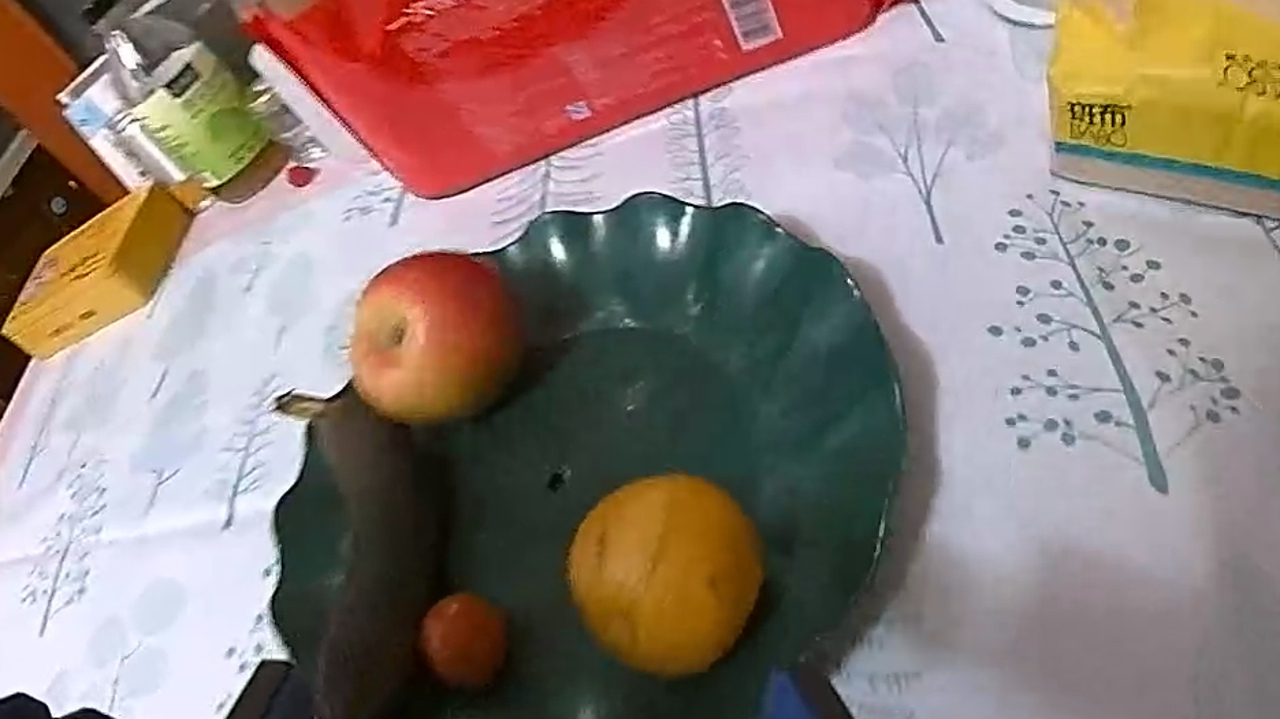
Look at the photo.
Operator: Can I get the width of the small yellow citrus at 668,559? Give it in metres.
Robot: about 0.053 m
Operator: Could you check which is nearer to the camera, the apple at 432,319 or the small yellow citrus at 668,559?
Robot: the small yellow citrus
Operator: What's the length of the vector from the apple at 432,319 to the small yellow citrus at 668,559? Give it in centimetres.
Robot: about 13.8 cm
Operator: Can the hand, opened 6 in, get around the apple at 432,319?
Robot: yes
